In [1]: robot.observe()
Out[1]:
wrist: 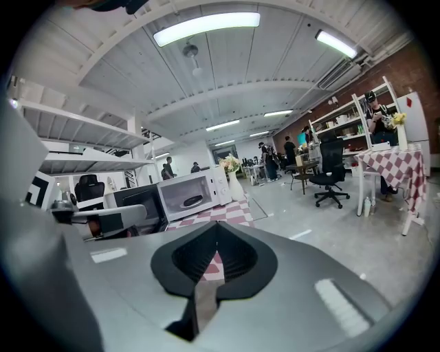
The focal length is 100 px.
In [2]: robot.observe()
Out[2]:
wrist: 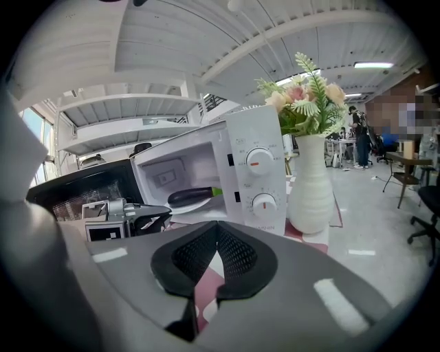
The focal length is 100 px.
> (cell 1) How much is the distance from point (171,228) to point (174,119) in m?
3.4 metres
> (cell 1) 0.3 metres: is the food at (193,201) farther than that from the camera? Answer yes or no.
yes
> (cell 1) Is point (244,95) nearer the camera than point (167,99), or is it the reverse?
point (167,99)
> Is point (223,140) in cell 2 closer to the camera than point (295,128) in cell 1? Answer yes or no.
yes
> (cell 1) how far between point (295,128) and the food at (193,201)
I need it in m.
5.0 metres
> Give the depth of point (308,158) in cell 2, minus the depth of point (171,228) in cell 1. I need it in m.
-0.3 metres
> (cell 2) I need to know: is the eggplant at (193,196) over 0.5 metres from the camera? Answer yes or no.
no
